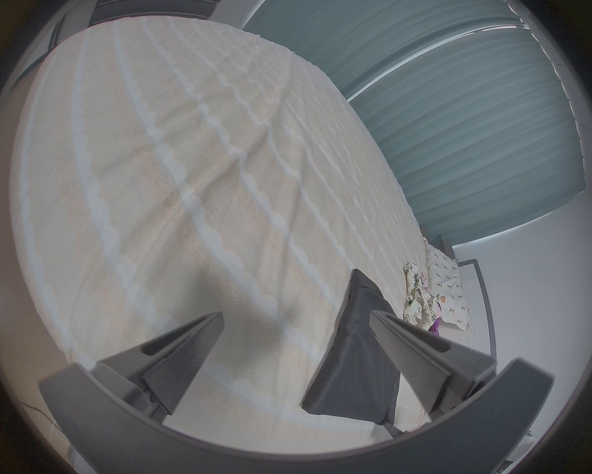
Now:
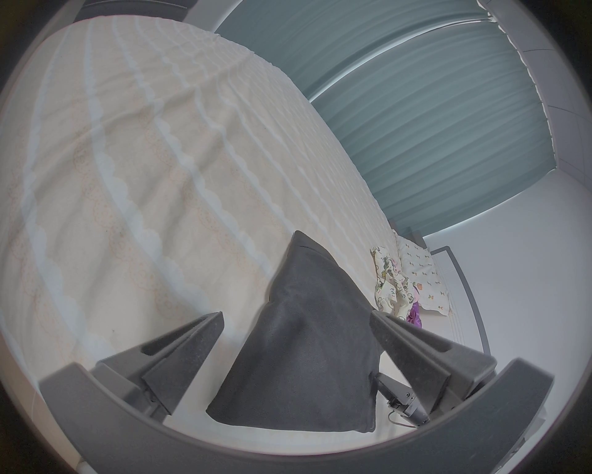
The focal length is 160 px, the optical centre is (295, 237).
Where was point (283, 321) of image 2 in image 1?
[349, 346]
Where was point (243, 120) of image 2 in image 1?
[308, 155]
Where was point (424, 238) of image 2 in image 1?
[453, 247]
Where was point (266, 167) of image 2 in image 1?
[332, 208]
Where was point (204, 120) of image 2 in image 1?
[280, 166]
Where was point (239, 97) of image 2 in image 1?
[299, 123]
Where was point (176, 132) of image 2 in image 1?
[263, 187]
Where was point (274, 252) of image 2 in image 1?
[340, 290]
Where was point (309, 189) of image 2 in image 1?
[361, 220]
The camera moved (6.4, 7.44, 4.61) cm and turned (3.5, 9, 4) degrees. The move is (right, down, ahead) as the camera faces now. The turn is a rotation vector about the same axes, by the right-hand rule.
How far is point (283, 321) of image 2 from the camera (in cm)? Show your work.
Match in image 1: (349, 346)
Lens distortion: too large to triangulate
Estimated depth ≈ 13.5 cm
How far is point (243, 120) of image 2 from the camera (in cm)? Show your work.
Match in image 1: (308, 155)
Lens distortion: too large to triangulate
Estimated depth ≈ 24.2 cm
